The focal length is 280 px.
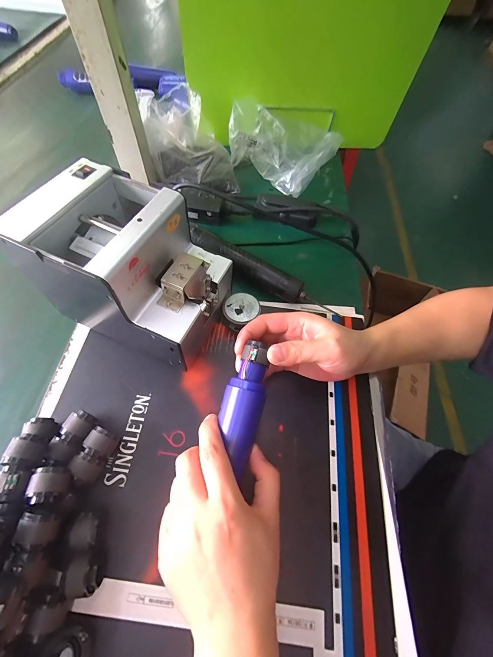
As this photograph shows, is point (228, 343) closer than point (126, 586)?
No

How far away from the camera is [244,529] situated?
20.3cm

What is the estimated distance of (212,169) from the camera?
1.601 ft

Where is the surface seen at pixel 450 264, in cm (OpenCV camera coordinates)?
(131.3, -41.2, 177.0)

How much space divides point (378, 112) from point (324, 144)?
0.425 ft

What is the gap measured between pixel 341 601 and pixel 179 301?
12.35 inches

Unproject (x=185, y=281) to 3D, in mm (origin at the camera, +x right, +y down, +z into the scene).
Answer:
(-62, -47, 278)

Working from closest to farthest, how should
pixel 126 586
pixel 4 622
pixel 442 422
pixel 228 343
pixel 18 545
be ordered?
1. pixel 4 622
2. pixel 18 545
3. pixel 126 586
4. pixel 228 343
5. pixel 442 422

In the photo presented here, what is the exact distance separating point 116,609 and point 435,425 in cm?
122.6

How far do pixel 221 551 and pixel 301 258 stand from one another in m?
0.38

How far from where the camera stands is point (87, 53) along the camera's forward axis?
0.32 metres

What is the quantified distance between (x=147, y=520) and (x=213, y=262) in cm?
27.3

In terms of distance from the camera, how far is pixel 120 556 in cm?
24.8

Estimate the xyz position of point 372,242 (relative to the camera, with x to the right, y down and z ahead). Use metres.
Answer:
(0.815, -0.556, 1.786)

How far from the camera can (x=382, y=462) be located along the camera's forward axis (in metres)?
0.30

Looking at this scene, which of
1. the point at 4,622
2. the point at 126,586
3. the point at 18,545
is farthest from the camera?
the point at 126,586

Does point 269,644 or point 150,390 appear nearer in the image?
point 269,644

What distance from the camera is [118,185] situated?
0.973ft

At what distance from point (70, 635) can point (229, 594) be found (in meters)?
0.13

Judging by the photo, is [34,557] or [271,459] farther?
[271,459]

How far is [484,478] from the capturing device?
0.30 meters

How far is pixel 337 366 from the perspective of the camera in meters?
0.27

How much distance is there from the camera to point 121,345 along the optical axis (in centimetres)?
34.0
